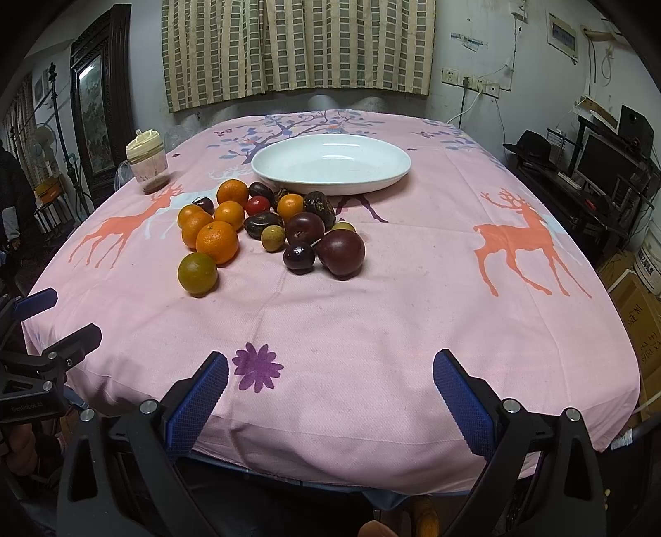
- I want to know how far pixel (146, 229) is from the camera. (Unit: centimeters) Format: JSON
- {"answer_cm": 30.3}
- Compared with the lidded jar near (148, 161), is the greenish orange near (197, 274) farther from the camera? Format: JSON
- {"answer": false}
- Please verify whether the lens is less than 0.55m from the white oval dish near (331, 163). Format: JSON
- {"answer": true}
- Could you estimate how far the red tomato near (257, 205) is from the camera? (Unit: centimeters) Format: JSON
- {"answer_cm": 28.7}
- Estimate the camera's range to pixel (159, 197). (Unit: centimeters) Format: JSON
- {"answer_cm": 37.4}
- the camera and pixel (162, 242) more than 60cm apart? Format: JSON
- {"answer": false}
